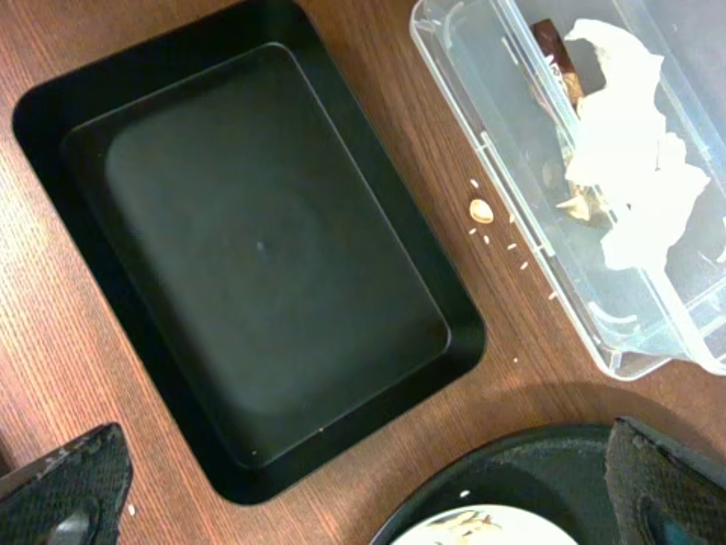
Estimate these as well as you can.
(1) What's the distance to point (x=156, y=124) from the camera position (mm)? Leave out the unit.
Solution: 329
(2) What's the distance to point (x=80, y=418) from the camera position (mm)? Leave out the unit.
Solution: 301
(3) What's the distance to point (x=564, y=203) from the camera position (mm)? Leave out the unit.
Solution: 353
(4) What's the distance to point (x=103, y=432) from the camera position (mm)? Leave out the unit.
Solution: 88
